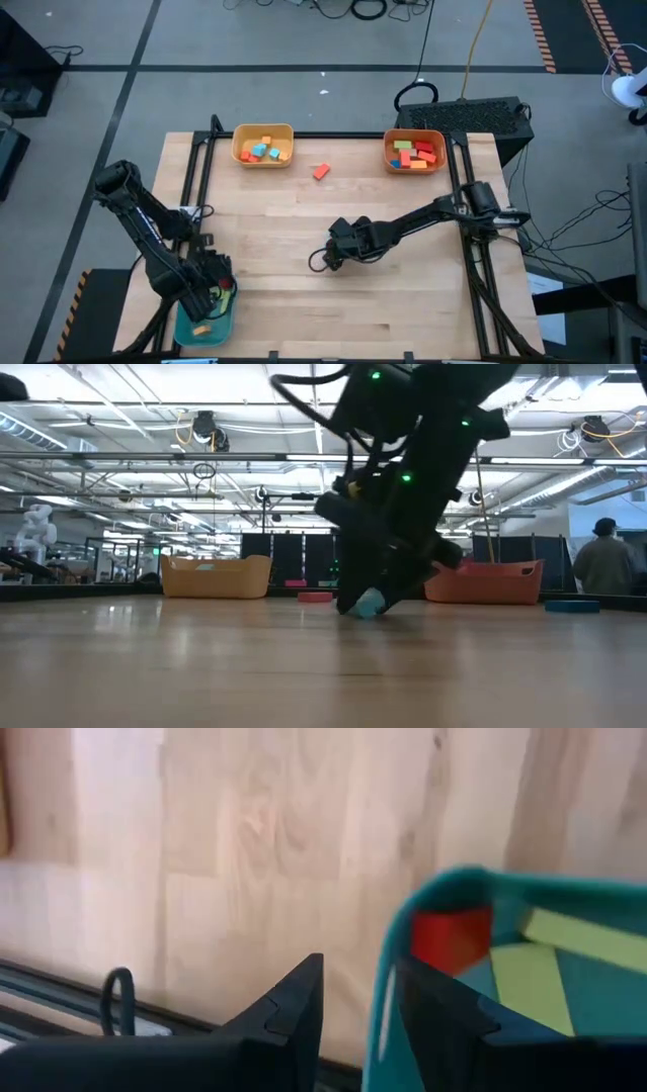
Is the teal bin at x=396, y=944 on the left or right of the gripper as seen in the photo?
right
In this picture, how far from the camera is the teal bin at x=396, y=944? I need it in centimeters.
13.5
